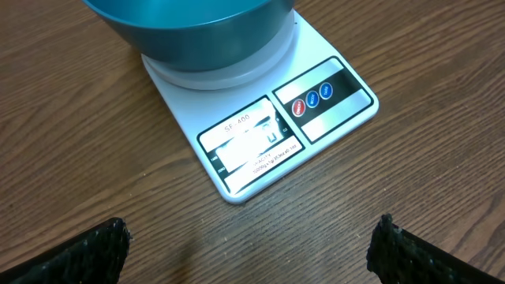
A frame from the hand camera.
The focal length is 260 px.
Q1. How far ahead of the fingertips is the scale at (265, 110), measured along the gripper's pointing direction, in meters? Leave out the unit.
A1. 0.129

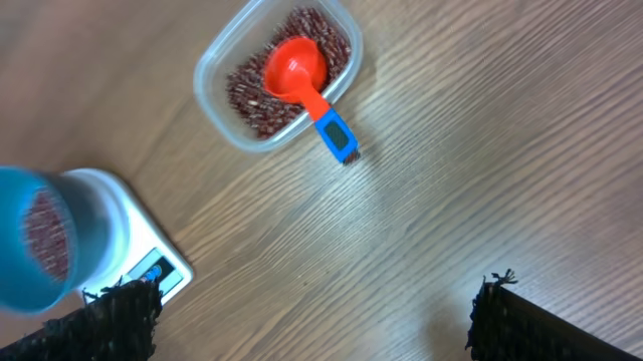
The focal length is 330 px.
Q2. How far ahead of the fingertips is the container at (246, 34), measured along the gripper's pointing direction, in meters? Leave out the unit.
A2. 0.277

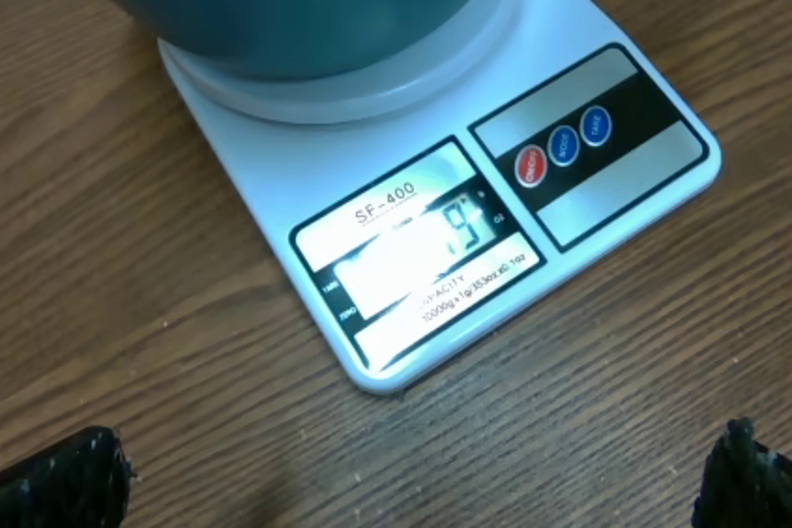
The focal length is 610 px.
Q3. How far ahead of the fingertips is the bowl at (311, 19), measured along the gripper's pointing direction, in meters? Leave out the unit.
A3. 0.099

